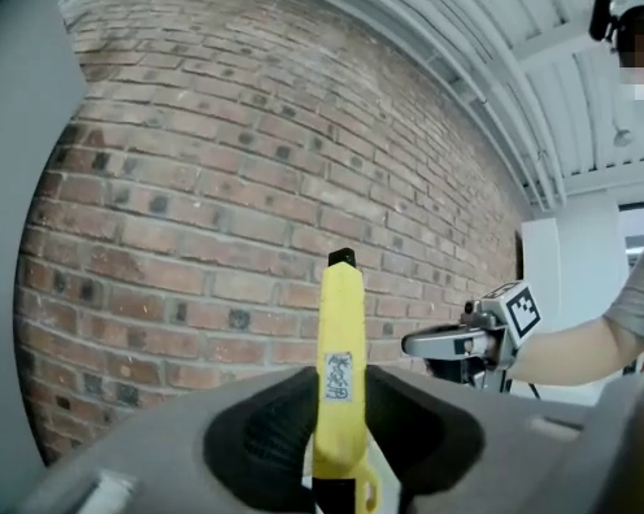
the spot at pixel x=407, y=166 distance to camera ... 22.9 in
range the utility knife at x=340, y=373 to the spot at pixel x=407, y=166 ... 26.0 in
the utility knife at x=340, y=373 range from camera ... 4.1 in
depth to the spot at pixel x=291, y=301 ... 15.3 in
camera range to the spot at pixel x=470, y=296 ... 27.1 in
